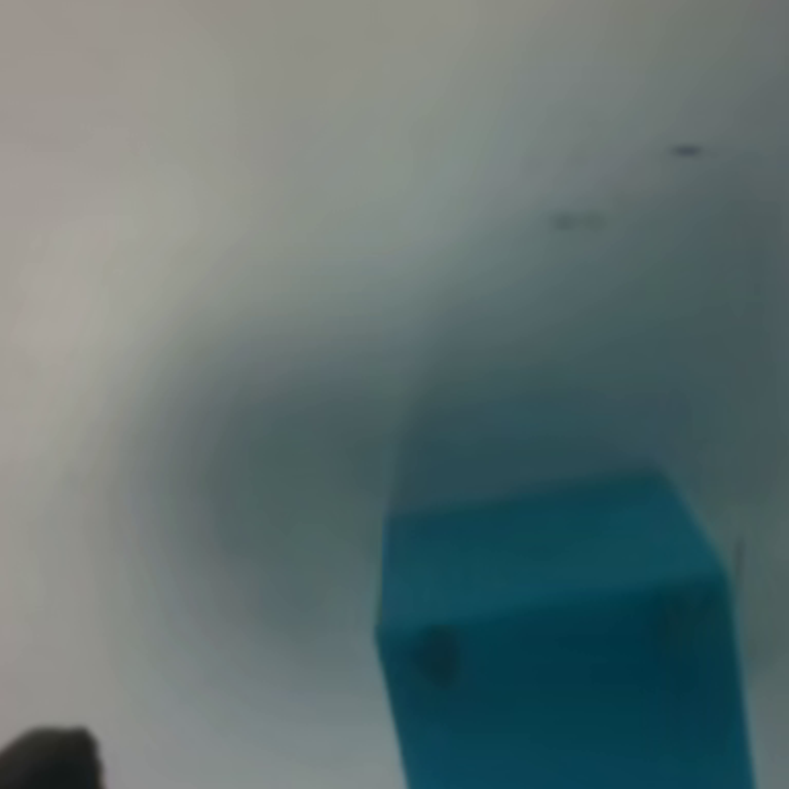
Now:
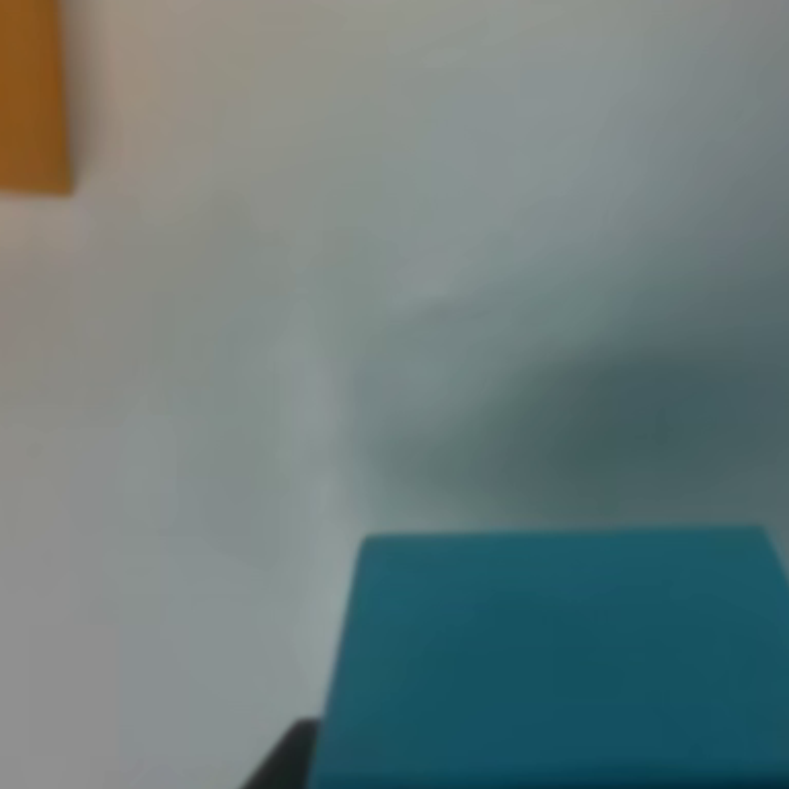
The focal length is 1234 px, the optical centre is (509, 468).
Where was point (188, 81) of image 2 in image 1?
out of view
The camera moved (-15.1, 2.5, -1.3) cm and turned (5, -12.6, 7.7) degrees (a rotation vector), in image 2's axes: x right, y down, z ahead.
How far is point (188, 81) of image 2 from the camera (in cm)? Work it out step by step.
Match in image 1: out of view, so can't triangulate
Depth by eye ≈ 20.5 cm
